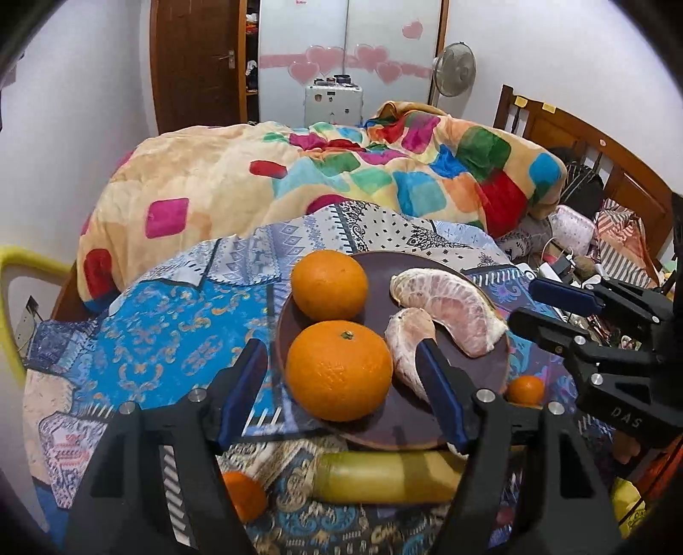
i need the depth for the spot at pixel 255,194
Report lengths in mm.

~441 millimetres.

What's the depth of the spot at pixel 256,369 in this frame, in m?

~0.093 metres.

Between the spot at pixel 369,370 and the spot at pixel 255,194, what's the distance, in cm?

~40.1 centimetres.

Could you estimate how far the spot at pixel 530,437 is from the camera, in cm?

~5.6 centimetres.

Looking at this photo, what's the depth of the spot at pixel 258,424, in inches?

~6.3 inches.

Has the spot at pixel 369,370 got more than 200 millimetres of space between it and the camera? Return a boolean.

False

